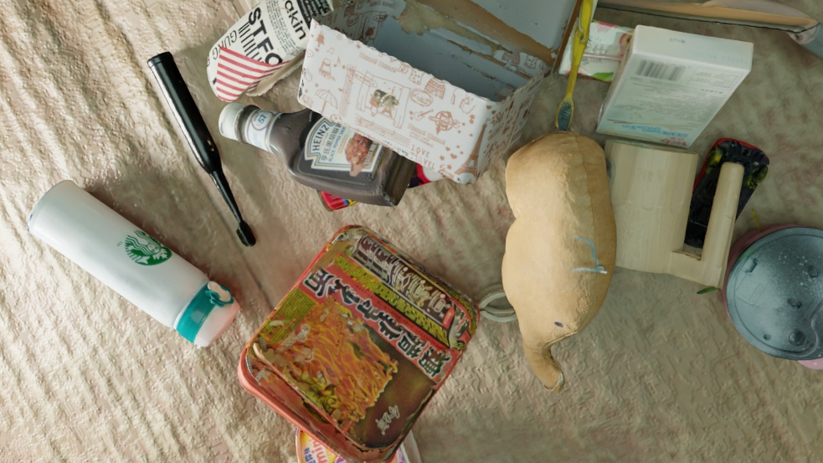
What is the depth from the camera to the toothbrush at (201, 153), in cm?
77.6
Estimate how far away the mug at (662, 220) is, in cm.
66.2
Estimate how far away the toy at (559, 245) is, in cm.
65.4
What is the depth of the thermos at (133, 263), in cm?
78.3
